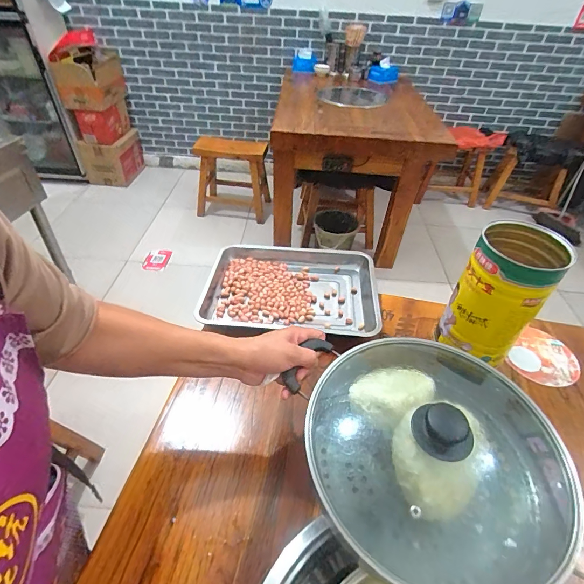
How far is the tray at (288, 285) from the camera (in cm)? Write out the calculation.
Edges: (199, 298), (381, 311)
True span: about 38.7 cm
Span in the image = sqrt((381 - 199)^2 + (311 - 298)^2) = 182 px
Focal length: about 350 px
Distance from the camera = focal length * true span / span in the image = 350 * 38.7 / 182 = 74.4 cm
